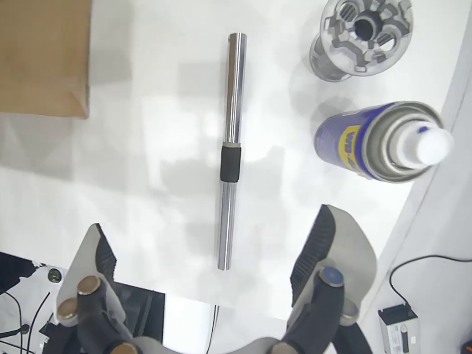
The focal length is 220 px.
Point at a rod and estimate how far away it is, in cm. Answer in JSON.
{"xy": [237, 40], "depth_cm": 18.2}
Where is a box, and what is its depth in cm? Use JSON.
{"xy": [10, 25], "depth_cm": 13.2}
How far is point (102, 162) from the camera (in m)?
0.25
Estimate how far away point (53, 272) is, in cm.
65.9
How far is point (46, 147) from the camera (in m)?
0.25
